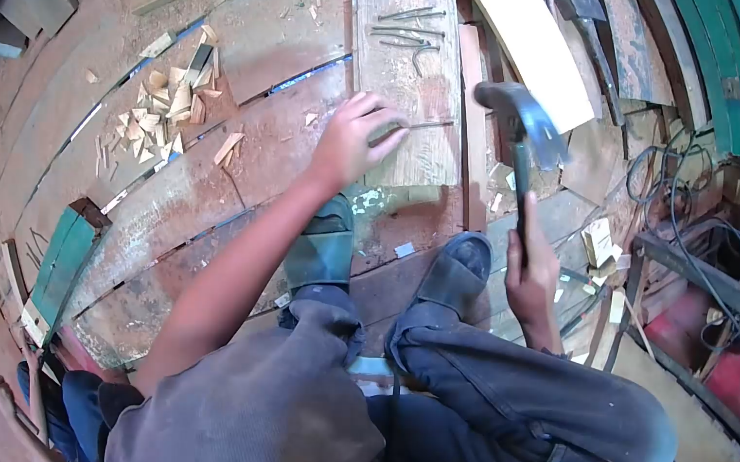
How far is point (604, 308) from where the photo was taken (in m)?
0.61

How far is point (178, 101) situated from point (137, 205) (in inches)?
8.14

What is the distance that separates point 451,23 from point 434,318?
0.42 metres

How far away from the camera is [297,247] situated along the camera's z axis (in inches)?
17.59

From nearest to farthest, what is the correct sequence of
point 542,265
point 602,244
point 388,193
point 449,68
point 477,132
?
1. point 542,265
2. point 449,68
3. point 477,132
4. point 388,193
5. point 602,244

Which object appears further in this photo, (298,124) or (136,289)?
(136,289)

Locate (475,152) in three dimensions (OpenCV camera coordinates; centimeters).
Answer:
(15.8, -12.0, 42.0)

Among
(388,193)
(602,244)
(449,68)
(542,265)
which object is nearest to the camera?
(542,265)

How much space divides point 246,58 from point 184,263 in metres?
0.37

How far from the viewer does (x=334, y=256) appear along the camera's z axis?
0.44 metres

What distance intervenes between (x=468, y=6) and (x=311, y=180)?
0.38 m

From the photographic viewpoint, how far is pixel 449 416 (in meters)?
0.27

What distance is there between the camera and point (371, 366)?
55.7cm

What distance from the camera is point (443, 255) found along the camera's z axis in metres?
0.48

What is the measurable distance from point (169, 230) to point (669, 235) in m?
1.16

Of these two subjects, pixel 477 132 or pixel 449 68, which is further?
pixel 477 132

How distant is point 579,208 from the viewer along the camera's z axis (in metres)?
0.50

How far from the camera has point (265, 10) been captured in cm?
34.3

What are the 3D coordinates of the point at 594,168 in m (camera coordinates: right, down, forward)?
(0.449, -0.130, 0.467)

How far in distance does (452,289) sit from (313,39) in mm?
446

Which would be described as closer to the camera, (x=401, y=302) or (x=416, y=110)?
(x=416, y=110)

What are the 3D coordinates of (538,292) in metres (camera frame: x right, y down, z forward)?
(0.182, 0.067, 0.283)

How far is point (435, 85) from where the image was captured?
353mm
